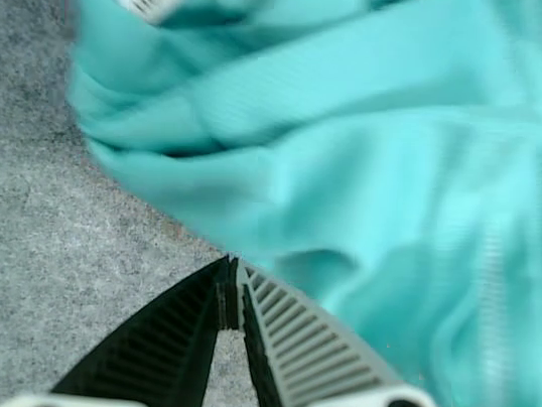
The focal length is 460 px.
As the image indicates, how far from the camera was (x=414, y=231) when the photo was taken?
0.135m

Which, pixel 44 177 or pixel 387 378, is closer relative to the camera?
pixel 387 378

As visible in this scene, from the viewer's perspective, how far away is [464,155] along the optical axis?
131 mm

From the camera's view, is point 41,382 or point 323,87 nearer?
point 323,87

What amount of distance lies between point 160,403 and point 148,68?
0.287 feet

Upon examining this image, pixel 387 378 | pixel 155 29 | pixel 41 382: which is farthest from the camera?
pixel 41 382

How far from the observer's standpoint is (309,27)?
0.398ft

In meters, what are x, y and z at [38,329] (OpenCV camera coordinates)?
(-0.087, 0.047, 0.168)

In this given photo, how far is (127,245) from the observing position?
155 millimetres

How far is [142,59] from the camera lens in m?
0.124

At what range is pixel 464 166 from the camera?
0.132 meters

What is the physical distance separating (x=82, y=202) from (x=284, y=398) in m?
0.102

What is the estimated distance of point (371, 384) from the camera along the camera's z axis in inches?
3.14

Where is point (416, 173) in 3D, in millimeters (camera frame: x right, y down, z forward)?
(41, -8, 131)

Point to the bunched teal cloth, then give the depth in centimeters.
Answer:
(389, 141), 12.7 centimeters

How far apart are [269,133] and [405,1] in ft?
0.160

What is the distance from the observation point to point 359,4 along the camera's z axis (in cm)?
12.1
